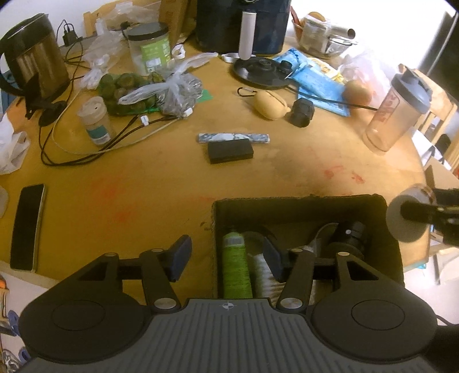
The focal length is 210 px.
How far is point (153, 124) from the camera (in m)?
0.334
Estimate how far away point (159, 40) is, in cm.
34.5
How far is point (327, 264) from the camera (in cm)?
8.4
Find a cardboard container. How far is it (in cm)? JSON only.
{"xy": [294, 220], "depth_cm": 25.4}
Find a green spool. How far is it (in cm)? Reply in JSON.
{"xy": [236, 277], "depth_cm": 18.9}
